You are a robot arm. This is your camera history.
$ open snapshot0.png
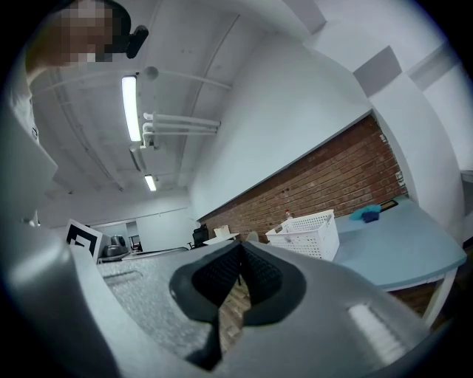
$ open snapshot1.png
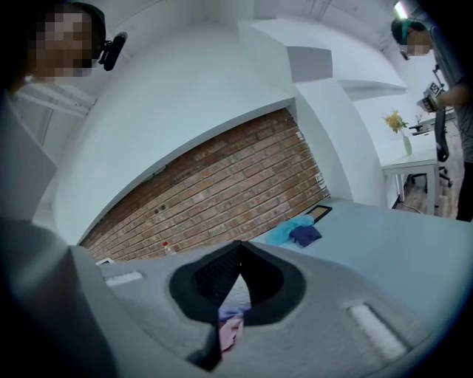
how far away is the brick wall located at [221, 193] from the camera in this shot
About 0.67 m.
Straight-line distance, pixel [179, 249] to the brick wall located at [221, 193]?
About 0.51 m.
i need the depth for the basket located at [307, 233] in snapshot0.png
About 0.42 m.
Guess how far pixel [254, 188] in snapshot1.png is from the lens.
About 0.67 m.
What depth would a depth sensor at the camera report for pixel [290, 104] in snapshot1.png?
About 0.61 m.
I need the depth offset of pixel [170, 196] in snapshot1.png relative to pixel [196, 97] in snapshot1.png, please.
About 0.14 m.
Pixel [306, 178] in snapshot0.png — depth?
About 1.05 m.
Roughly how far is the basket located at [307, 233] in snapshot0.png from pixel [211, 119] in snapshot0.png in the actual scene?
About 2.59 m.
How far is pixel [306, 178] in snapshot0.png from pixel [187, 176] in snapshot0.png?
About 4.21 m.
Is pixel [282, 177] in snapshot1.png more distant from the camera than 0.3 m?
Yes.
